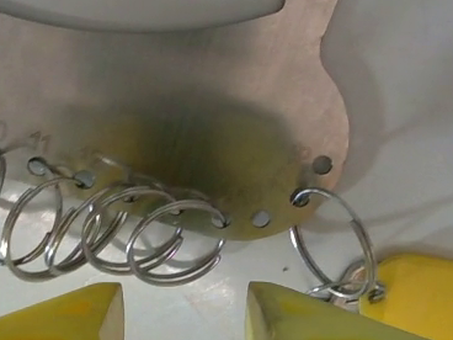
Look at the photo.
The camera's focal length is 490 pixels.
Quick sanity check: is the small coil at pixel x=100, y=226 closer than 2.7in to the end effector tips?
Yep

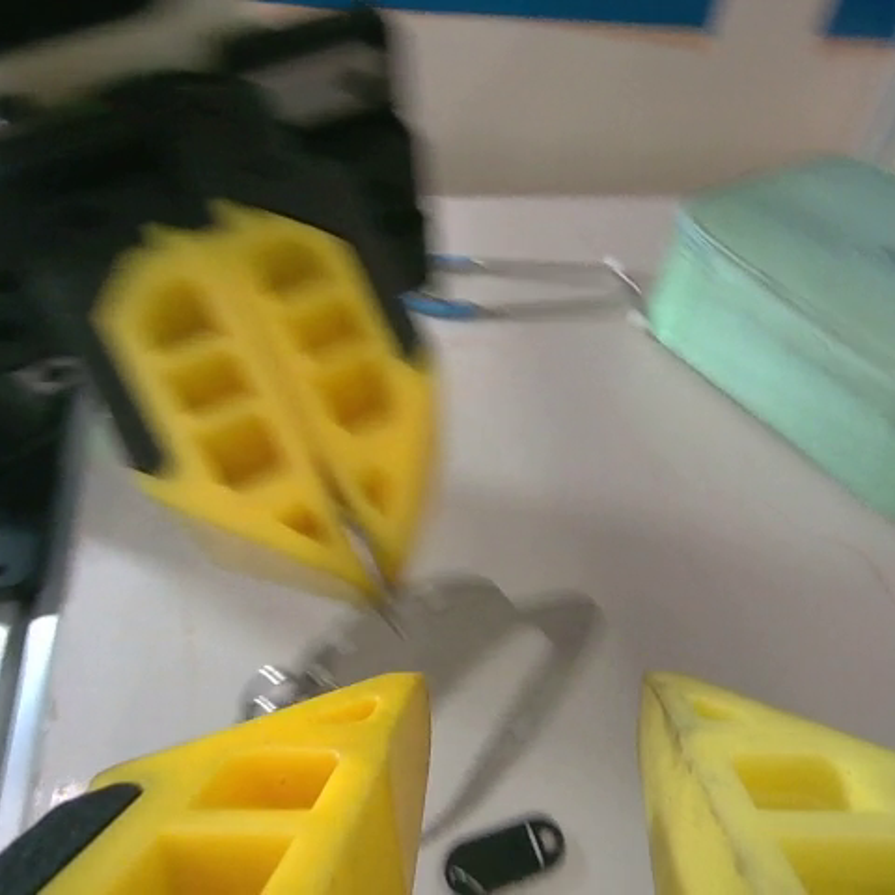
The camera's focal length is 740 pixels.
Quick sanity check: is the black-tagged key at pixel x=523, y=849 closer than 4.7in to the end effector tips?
Nope

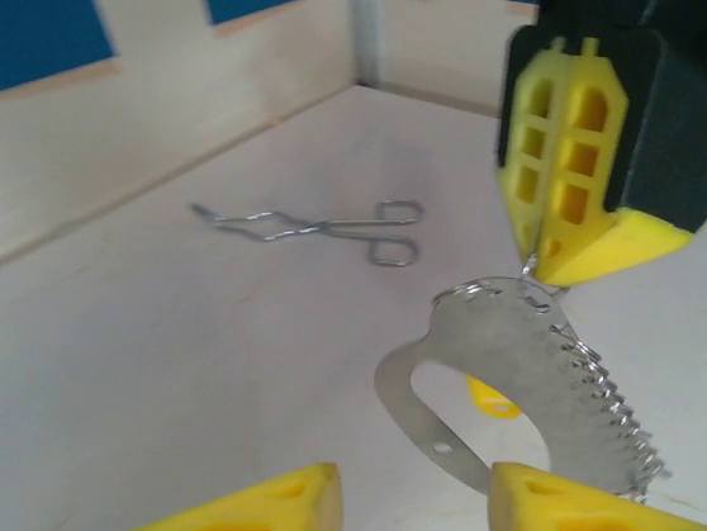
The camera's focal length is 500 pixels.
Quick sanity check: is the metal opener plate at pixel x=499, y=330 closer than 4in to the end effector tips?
Yep

